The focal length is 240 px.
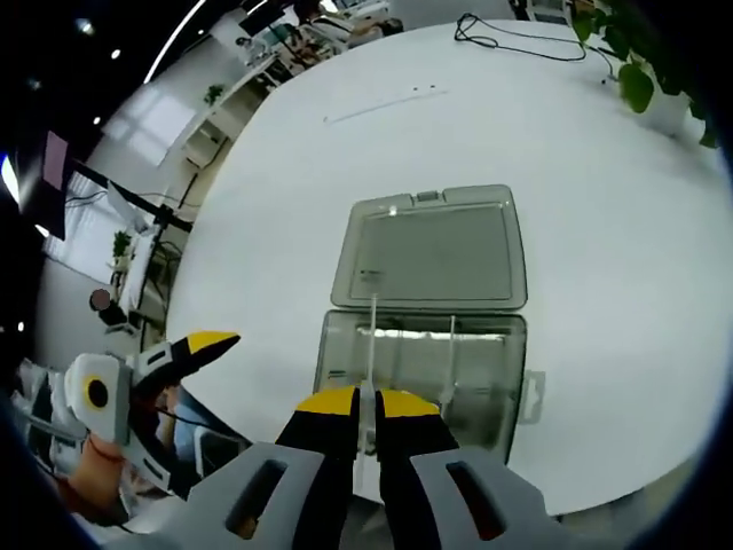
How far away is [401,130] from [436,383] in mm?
333

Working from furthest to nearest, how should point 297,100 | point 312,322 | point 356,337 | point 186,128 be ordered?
point 186,128 → point 297,100 → point 312,322 → point 356,337

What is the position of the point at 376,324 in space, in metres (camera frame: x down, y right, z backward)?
(0.042, 0.008, -0.227)

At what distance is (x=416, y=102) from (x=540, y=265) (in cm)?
32.5

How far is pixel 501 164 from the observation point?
22.0cm

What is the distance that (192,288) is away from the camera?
458mm

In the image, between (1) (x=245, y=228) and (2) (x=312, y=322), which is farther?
(1) (x=245, y=228)

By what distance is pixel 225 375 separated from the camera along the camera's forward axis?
12.39 inches

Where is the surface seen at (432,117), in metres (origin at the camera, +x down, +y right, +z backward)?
(-0.242, 0.096, -0.291)

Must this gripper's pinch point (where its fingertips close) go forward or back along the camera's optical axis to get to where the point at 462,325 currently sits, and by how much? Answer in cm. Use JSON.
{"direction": "forward", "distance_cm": 6.0}

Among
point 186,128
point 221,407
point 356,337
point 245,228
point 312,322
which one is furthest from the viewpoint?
point 186,128

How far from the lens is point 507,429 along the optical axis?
5.70 inches

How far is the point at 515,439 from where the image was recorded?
5.45 inches

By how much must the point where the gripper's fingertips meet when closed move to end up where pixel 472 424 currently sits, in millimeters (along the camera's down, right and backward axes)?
(56, 82, -35)

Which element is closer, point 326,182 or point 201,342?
point 201,342

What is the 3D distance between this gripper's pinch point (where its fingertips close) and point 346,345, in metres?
0.101

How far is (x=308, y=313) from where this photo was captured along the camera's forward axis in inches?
10.75

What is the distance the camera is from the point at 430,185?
254 mm

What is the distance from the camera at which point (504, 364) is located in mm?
165

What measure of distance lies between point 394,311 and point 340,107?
0.463 metres

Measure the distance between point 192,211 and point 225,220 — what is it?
3.419 meters

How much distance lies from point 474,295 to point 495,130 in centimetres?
23.0

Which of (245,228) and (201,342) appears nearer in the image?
(201,342)

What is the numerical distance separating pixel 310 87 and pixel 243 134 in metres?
0.312

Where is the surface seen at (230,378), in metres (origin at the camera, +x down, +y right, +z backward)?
(0.150, -0.208, -0.306)

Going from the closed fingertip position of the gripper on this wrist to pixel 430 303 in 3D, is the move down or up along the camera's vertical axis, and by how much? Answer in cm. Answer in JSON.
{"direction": "up", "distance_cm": 4.4}

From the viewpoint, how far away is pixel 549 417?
0.431 ft
